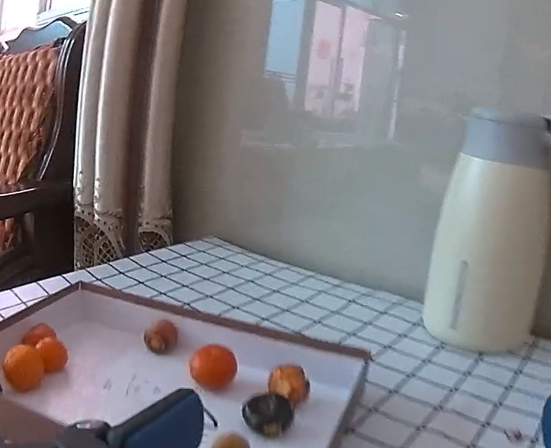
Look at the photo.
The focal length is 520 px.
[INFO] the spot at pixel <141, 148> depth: 92 cm.
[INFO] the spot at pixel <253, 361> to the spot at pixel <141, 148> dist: 55 cm.
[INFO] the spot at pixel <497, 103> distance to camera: 61 cm.
